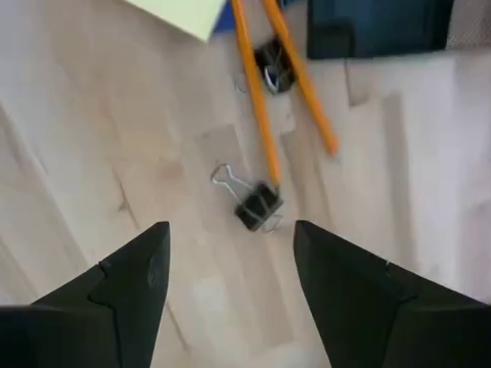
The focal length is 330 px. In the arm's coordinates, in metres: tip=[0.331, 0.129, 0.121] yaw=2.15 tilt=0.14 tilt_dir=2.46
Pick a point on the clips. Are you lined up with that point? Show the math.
Clips: pixel (258, 207)
Where the gripper would land: (198, 150)
Offset right in the picture ≈ 0.047 m
Offset up in the picture ≈ -0.047 m
Picture right, in the arm's axes = (cos(yaw), sin(yaw)) = (cos(2.15), sin(2.15)) = (-0.547, 0.837)
Picture up, in the arm's axes = (-sin(yaw), cos(yaw)) = (-0.837, -0.547)
Move = offset right × picture right + offset up × picture up = 0.047 × (-0.547, 0.837) + (-0.047) × (-0.837, -0.547) = (0.014, 0.065) m
Goal = tip + move = (0.331, 0.129) + (0.014, 0.065) = (0.345, 0.194) m
Length of the move = √(0.014² + 0.065²) = 0.066 m
Lined up (within 0.02 m)? 0.066 ≥ 0.02, so no
